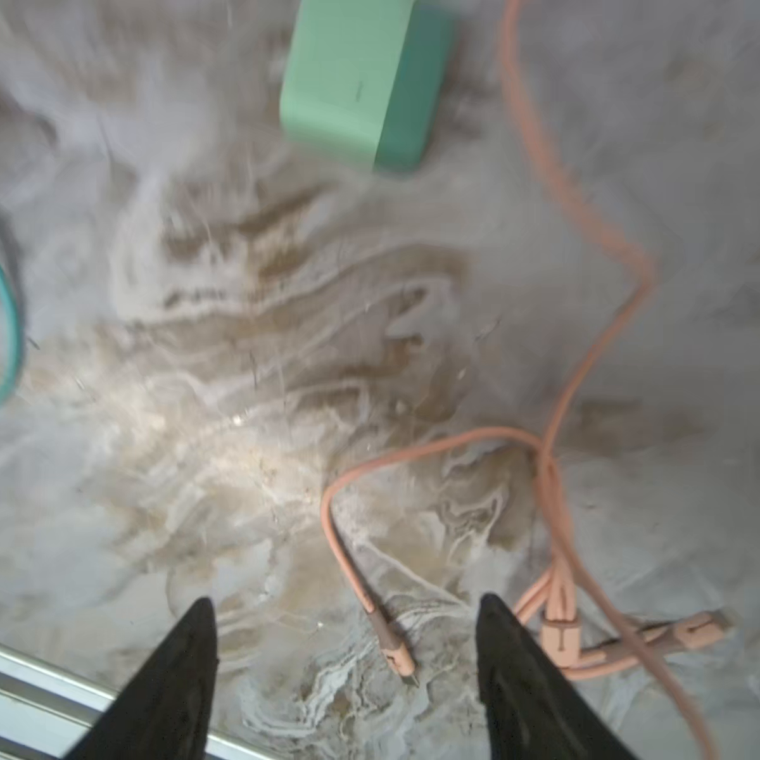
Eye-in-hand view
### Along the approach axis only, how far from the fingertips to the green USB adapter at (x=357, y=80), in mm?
roughly 84 millimeters

